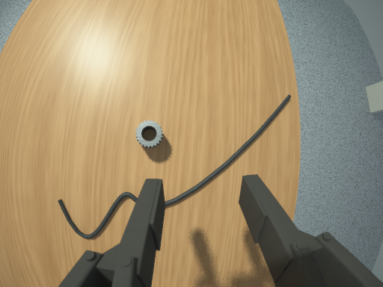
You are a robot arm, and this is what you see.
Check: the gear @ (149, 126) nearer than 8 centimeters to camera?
No.
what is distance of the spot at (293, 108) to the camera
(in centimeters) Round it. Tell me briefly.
The spot at (293, 108) lies at roughly 24 centimeters from the camera.
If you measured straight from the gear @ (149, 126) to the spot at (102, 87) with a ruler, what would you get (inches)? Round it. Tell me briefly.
The direct distance between the gear @ (149, 126) and the spot at (102, 87) works out to 3 inches.
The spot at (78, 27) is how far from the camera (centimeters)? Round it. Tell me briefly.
Relative to the camera, the spot at (78, 27) sits at a depth of 19 centimeters.
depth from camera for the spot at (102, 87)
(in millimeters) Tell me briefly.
Measured from the camera, the spot at (102, 87) is 190 millimeters away.
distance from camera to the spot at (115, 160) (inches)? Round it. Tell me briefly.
Looking through the camera, the spot at (115, 160) is about 7 inches away.
